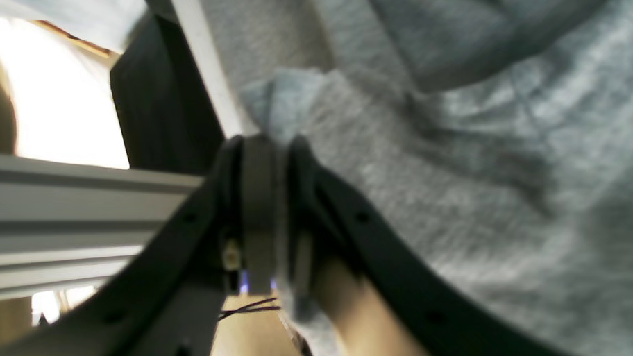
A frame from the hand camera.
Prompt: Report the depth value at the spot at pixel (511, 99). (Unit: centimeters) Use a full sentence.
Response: The camera sees the spot at pixel (511, 99) at a depth of 15.8 cm.

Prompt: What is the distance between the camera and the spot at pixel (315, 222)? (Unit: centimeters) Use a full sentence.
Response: Looking through the camera, the spot at pixel (315, 222) is about 9.0 cm away.

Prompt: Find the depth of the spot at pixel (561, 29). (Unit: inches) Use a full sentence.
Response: The camera sees the spot at pixel (561, 29) at a depth of 6.1 in.

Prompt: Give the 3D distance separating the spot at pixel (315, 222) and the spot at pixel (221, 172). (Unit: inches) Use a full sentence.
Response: A string stretched from the spot at pixel (315, 222) to the spot at pixel (221, 172) would measure 1.1 in.

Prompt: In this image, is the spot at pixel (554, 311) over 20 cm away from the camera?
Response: no

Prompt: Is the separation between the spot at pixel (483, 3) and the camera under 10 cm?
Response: no

